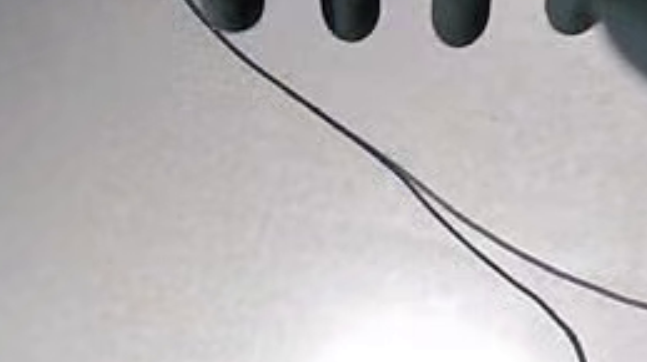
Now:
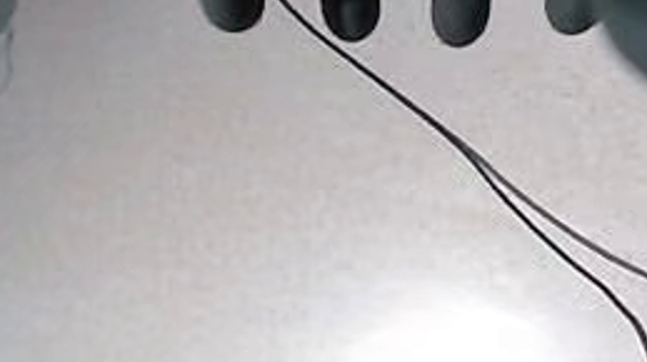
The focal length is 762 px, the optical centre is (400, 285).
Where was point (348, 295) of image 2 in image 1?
[286, 322]
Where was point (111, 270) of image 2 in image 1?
[45, 303]
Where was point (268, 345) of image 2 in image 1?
out of view
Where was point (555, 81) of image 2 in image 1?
[482, 106]
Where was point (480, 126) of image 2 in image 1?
[412, 151]
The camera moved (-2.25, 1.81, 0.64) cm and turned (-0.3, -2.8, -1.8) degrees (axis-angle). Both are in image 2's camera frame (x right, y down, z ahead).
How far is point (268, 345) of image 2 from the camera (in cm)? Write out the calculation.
Same point in image 1: out of view, so can't triangulate
Depth by eye ~ 69.5 cm
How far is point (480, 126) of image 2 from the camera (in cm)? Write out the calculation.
Same point in image 1: (412, 151)
Lens distortion: small
With the camera's turn undone = (412, 151) rotated by (0.3, 2.8, 1.8) degrees = (454, 148)
Disparity in x = 454 - 480 = -26 px
Pixels from centre = 454 - 400 = 54 px
Depth = (focal length * move right - pixels from centre * move ahead) / disparity = (762 * (-2.25) - 54 * 0.64) / (-26) = (-1714.5 - 34.56) / (-26) = -1749.06 / (-26) = 67.3 cm
